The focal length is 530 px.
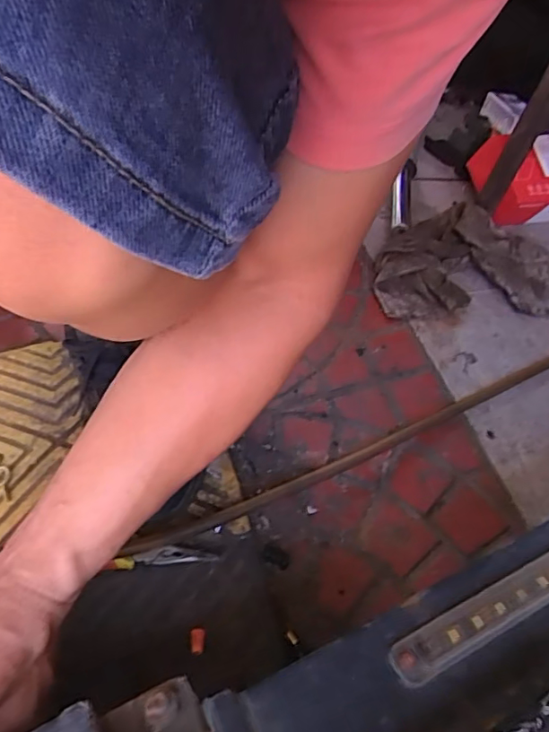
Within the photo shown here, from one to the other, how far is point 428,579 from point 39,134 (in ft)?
1.499

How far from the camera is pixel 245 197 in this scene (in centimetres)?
15.6

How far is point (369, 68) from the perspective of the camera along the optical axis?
20.8 cm

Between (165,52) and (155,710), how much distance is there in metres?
0.299

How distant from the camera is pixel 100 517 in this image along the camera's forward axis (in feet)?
1.037

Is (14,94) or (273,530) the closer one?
(14,94)

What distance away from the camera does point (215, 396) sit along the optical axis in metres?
0.325

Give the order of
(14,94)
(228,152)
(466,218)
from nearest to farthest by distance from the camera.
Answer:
1. (14,94)
2. (228,152)
3. (466,218)

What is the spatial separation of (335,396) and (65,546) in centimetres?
32.8

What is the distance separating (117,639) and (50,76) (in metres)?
0.406

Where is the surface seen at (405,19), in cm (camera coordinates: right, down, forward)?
(4.8, -12.6, 19.4)

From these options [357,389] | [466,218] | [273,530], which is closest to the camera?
[273,530]

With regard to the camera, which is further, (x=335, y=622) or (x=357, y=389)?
(x=357, y=389)

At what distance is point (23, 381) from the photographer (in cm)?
52.9

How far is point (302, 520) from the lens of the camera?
497mm

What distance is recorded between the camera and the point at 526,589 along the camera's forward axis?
302mm

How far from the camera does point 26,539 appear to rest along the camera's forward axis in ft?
1.055

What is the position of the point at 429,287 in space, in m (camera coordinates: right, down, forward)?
(0.192, -0.098, 0.661)

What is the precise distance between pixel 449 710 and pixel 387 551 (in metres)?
0.233

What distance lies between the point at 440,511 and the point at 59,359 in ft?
1.327

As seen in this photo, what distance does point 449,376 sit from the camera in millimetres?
601

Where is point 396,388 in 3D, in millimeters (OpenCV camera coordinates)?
(135, 25, 585)

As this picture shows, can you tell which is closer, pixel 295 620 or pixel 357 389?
pixel 295 620
